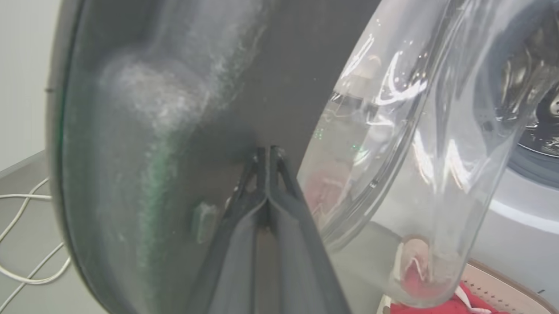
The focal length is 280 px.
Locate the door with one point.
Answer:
(174, 53)

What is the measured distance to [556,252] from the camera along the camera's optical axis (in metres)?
0.49

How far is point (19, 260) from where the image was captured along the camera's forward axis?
2.014ft

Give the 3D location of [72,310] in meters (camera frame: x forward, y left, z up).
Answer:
(0.550, 0.402, -0.300)

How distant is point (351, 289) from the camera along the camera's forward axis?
0.59 meters

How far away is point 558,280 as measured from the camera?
0.52 meters

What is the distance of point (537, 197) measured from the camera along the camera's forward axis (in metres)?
0.47

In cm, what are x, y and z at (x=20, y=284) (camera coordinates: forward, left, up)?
(57.8, 53.9, -26.7)

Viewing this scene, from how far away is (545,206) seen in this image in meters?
0.47

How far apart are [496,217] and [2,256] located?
3.394 ft

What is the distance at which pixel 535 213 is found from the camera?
0.49m

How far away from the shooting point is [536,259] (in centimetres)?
51.9
